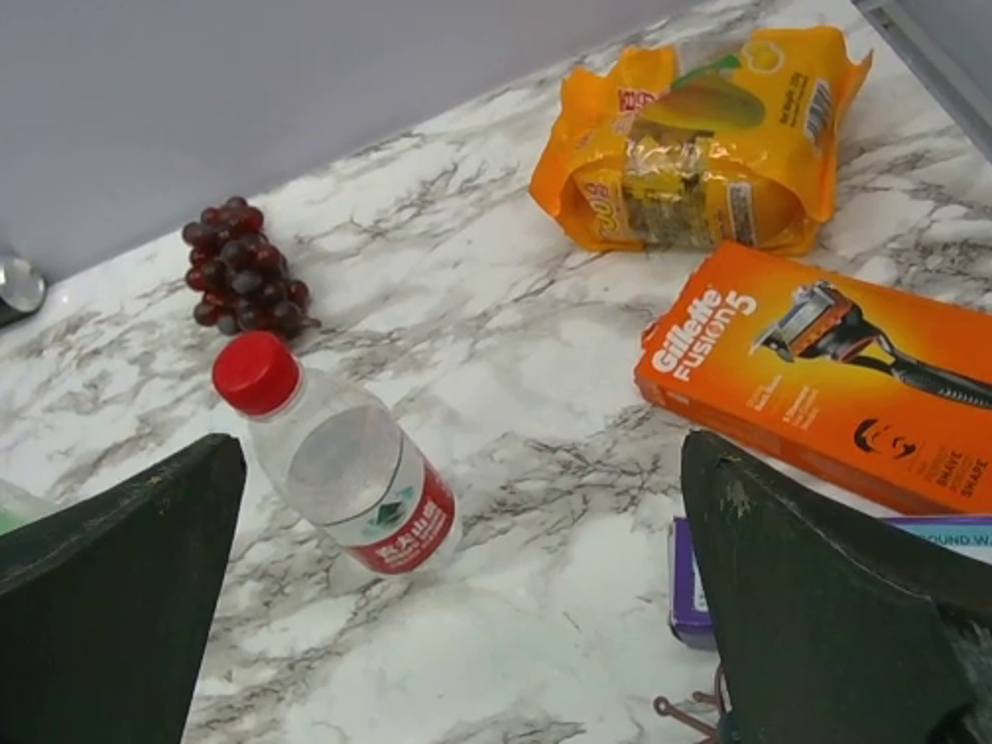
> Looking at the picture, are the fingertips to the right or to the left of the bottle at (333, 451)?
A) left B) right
B) right
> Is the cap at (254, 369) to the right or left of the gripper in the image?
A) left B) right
A) left
